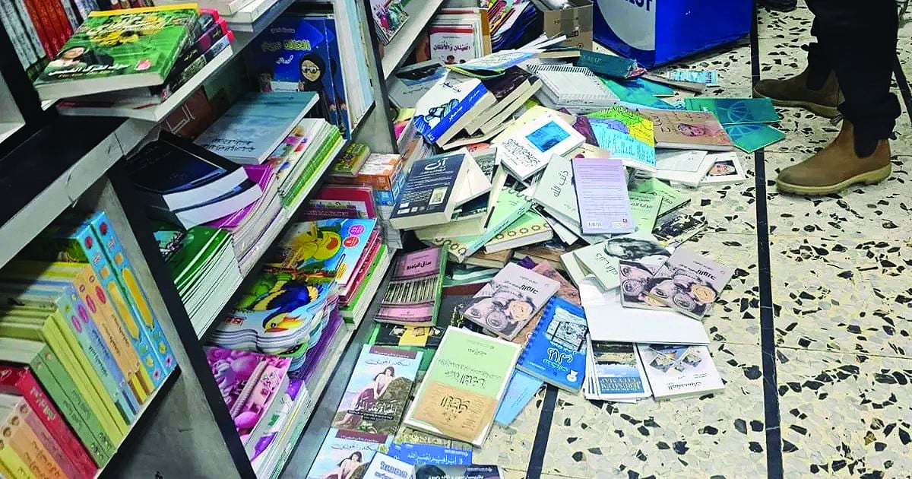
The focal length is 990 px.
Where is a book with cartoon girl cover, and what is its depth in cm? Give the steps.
Position in the image: (510, 300)
Endpoints: (471, 321), (550, 278)
Apparent size = sqrt((550 - 471)^2 + (321 - 278)^2) = 90 px
True size: about 18.0 cm
Depth = focal length * true size / apparent size = 990 * 18.0 / 90 = 198.0 cm
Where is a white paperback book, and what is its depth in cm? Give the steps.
Position in the image: (634, 319)
Endpoints: (581, 301), (708, 343)
Apparent size = sqrt((708 - 581)^2 + (343 - 301)^2) = 134 px
True size: about 26.2 cm
Depth = focal length * true size / apparent size = 990 * 26.2 / 134 = 193.6 cm
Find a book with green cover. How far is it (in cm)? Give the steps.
Position in the image: (463, 386)
Endpoints: (433, 433), (494, 337)
Apparent size = sqrt((494 - 433)^2 + (433 - 337)^2) = 114 px
True size: about 21.2 cm
Depth = focal length * true size / apparent size = 990 * 21.2 / 114 = 184.1 cm
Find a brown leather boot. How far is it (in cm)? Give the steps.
Position in the image: (836, 167)
Endpoints: (776, 184), (889, 152)
Apparent size = sqrt((889 - 776)^2 + (184 - 152)^2) = 117 px
True size: about 26.8 cm
Depth = focal length * true size / apparent size = 990 * 26.8 / 117 = 226.8 cm
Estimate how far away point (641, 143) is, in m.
2.360
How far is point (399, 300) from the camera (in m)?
2.055
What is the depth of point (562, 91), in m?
2.511
